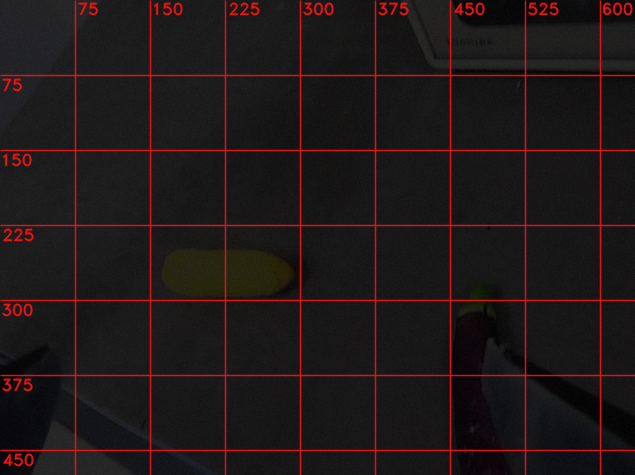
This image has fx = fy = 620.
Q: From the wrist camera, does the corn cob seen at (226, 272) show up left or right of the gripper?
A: Left.
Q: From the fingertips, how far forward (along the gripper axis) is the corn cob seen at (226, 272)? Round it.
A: 14in.
